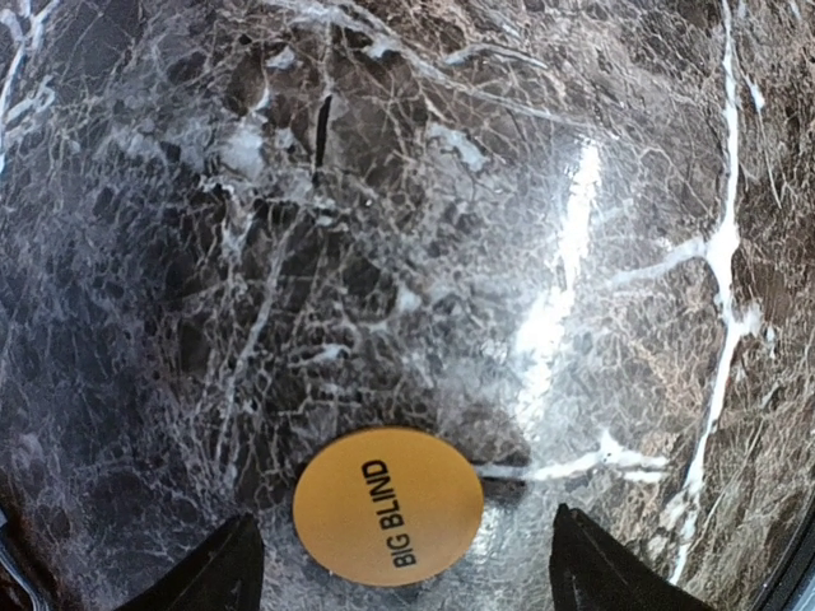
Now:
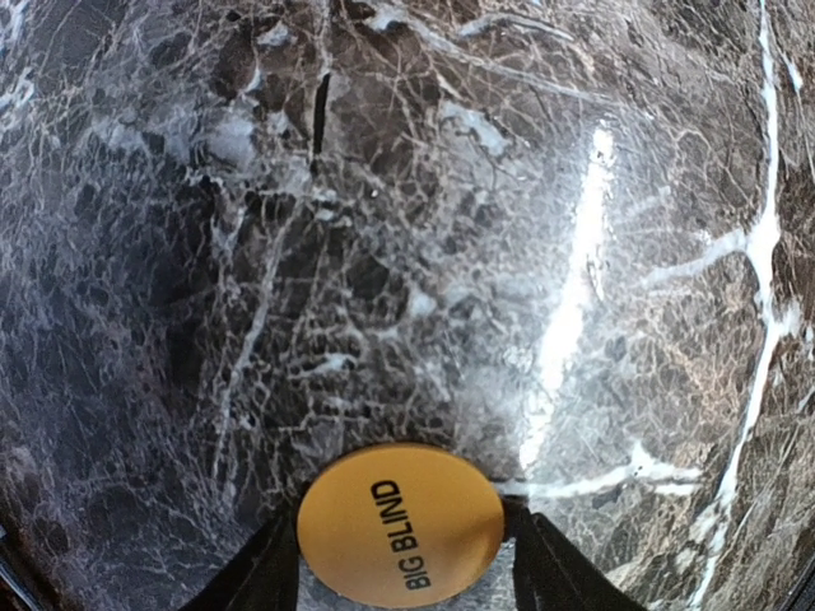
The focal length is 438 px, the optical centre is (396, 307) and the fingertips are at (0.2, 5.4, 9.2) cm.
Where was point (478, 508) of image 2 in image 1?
[460, 488]
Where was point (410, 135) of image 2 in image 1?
[401, 152]
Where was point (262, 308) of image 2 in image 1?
[267, 303]
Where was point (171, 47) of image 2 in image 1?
[187, 65]
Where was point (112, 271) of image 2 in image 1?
[128, 268]
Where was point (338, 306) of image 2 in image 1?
[334, 301]
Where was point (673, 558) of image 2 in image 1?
[645, 544]
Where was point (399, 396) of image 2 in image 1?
[387, 383]
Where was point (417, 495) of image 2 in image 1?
[403, 475]
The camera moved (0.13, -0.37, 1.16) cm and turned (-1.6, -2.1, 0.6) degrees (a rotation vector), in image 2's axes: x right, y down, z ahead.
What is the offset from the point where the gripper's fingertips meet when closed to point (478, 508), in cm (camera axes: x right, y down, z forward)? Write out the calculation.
In image 1: (460, 488)
Lens distortion: too large to triangulate
Estimated depth: about 9.1 cm
Right of the camera: about 1.9 cm
Down from the camera: about 4.6 cm
Offset = (right, down, depth) - fingertips = (1.9, 4.6, 9.1) - (0.2, 5.4, 9.2) = (1.7, -0.8, -0.1) cm
Would closing now pinch that exact spot? yes
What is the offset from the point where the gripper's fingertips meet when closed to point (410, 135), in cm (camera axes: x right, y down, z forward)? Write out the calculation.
In image 1: (401, 152)
Lens distortion: small
With the camera's turn undone = (401, 152) rotated by (1.6, 2.1, -0.6) degrees = (415, 138)
Parallax in x = 415 - 410 = 5 px, too small to triangulate
Estimated depth: about 8.2 cm
Right of the camera: about 0.3 cm
Down from the camera: about -3.4 cm
Offset = (right, down, depth) - fingertips = (0.3, -3.4, 8.2) - (0.2, 5.4, 9.2) = (0.1, -8.8, -1.0) cm
Would closing now pinch that exact spot? no
